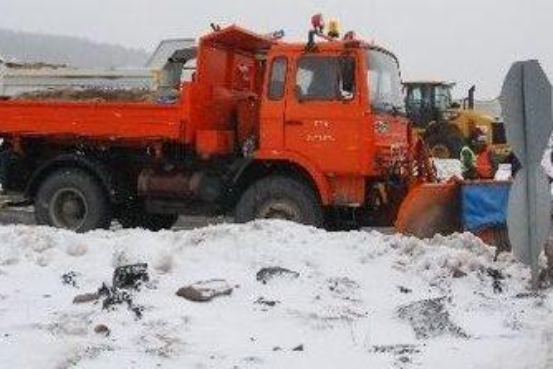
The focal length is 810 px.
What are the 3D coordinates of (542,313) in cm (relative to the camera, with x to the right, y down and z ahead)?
(177, 86, 562)

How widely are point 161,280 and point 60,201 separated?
5444mm

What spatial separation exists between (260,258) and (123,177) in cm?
469

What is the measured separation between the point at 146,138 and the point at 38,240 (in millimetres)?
3192

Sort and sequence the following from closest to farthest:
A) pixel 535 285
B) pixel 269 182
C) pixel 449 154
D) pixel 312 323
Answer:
pixel 312 323 < pixel 535 285 < pixel 269 182 < pixel 449 154

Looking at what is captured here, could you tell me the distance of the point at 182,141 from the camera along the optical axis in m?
9.89

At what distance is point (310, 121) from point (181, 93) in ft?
5.35

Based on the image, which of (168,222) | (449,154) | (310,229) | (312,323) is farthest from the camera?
(449,154)

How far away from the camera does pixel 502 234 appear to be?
9.15 m

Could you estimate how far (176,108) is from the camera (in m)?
9.83

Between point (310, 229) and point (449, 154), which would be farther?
point (449, 154)

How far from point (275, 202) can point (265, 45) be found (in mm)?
2502

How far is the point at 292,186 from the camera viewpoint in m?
9.76

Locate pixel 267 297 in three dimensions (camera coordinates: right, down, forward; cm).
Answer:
(-7, 78, 567)

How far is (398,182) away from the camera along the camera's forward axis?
384 inches

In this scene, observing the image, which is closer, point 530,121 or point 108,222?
point 530,121

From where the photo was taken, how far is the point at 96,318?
5.05m

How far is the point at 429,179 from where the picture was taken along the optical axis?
1049 cm

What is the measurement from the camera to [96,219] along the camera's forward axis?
1058cm

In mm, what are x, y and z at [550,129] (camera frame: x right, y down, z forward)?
(2001, -406, 6052)

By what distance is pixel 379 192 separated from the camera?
32.0 ft

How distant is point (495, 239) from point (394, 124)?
1.79m

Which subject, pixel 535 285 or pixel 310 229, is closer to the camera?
pixel 535 285
